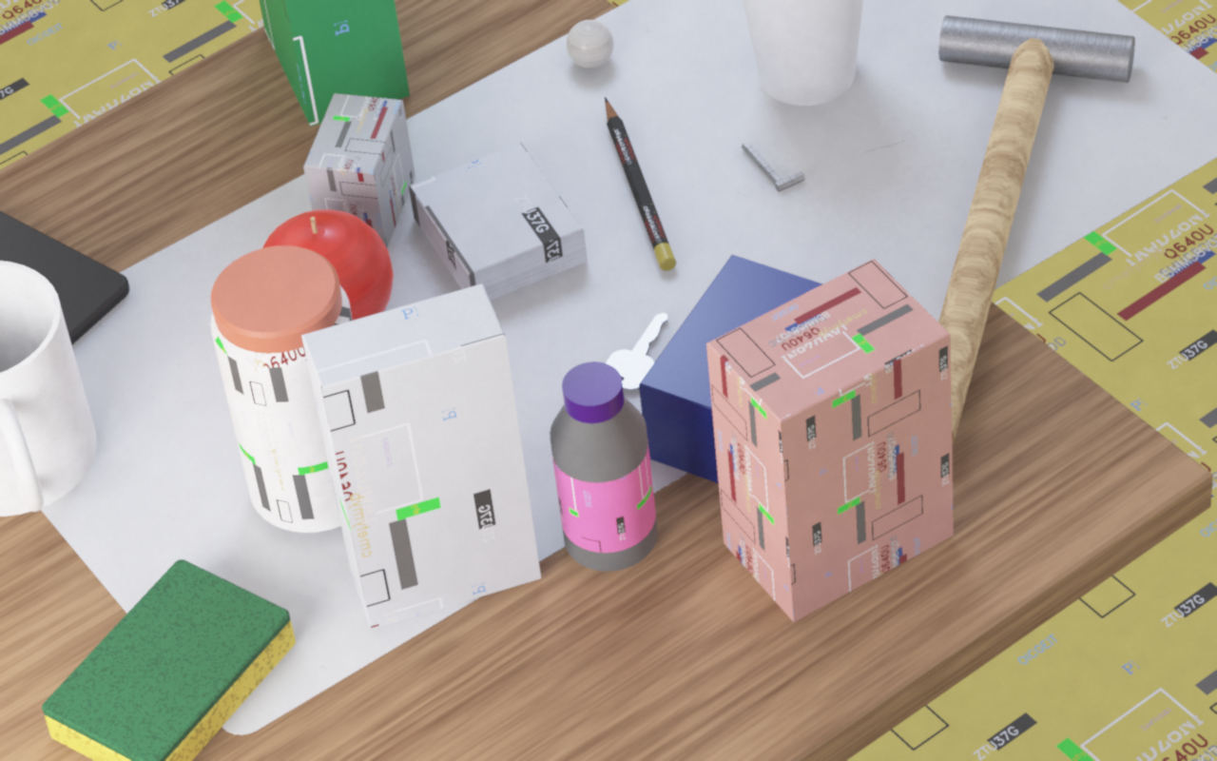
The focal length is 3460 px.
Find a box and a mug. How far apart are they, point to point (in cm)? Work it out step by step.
Box: pixel (425, 454), depth ≈ 168.6 cm
Mug: pixel (38, 397), depth ≈ 179.2 cm
Gap across the image ≈ 20.8 cm
Depth gap = 179.2 − 168.6 = 10.6 cm
Distance = √(gap across the image² + depth gap²) = √(20.8² + 10.6²) = 23.3 cm
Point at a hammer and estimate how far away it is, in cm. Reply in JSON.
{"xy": [1008, 155], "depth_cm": 192.9}
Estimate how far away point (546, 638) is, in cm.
175.1
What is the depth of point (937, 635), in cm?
173.2
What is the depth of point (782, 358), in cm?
166.5
